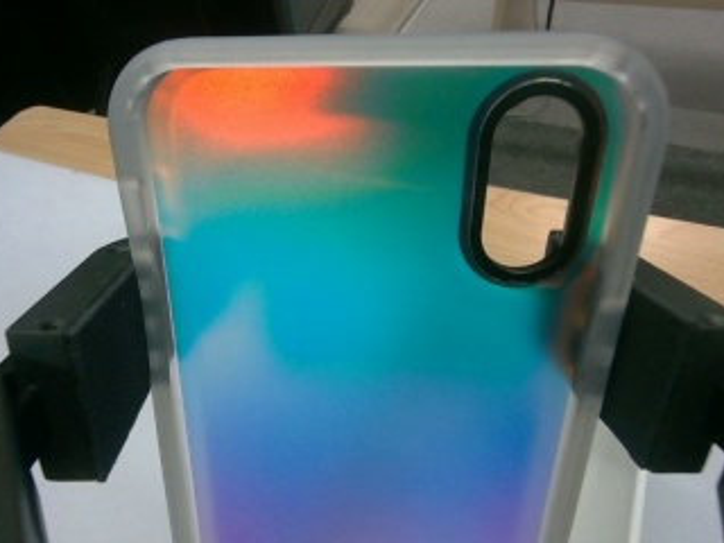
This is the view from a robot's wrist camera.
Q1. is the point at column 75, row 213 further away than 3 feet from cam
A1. No.

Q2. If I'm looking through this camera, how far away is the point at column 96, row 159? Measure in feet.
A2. 1.6

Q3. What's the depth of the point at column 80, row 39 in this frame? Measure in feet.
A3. 4.3

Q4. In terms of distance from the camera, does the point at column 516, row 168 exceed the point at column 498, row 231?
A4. Yes.

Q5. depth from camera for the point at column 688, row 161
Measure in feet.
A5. 4.7

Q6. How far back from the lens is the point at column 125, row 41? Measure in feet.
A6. 4.3

